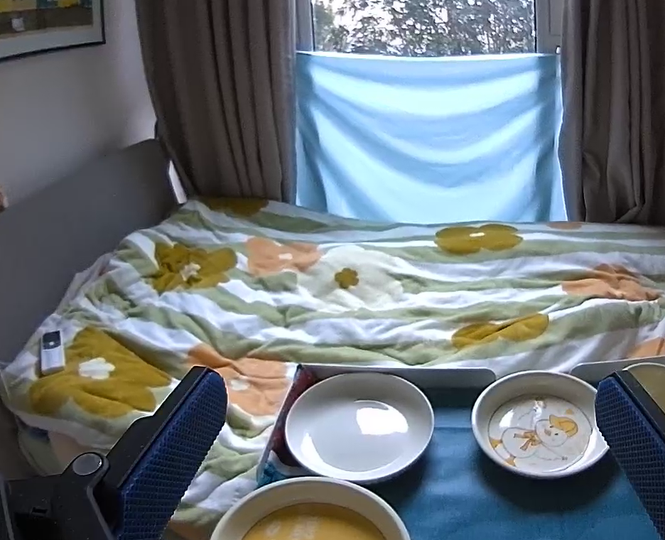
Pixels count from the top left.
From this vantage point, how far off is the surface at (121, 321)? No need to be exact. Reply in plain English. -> About 0.98m from the camera.
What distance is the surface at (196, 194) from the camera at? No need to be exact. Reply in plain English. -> Around 1.68m.
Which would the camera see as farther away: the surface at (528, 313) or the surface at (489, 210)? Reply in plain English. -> The farther one is the surface at (489, 210).
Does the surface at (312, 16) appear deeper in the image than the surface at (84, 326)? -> yes
